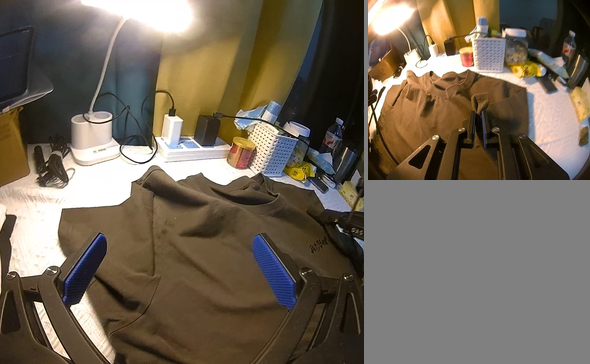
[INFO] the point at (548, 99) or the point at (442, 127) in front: point at (442, 127)
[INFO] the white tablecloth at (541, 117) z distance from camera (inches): 6
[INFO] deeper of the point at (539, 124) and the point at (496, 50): point at (496, 50)
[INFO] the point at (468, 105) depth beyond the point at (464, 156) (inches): 2
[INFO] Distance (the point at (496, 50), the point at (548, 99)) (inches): 8
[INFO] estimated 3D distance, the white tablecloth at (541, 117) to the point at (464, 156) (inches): 7
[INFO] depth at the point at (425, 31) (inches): 10
